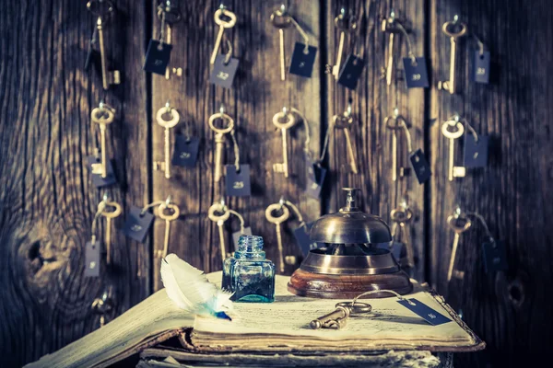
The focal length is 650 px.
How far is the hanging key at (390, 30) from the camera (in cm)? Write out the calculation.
Endpoints: (392, 9), (387, 85)
Physical size ≈ 25.7 cm
Size in the image = √((392 - 387)² + (85 - 9)²) = 76 px
Distance = focal length × physical size / size in the image = 650 × 25.7 / 76 = 219.8 cm
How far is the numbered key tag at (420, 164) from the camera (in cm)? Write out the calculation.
Endpoints: (413, 151), (426, 182)
Physical size ≈ 11.2 cm
Size in the image = √((426 - 413)² + (182 - 151)²) = 34 px
Distance = focal length × physical size / size in the image = 650 × 11.2 / 34 = 214.1 cm
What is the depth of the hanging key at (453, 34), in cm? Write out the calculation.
Endpoints: (457, 14), (442, 90)
Physical size ≈ 26.0 cm
Size in the image = √((457 - 442)² + (90 - 14)²) = 77 px
Distance = focal length × physical size / size in the image = 650 × 26.0 / 77 = 219.5 cm
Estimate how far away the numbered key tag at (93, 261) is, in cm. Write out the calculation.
Endpoints: (91, 241), (90, 276)
Physical size ≈ 11.9 cm
Size in the image = √((91 - 90)² + (276 - 241)²) = 35 px
Distance = focal length × physical size / size in the image = 650 × 11.9 / 35 = 221.0 cm
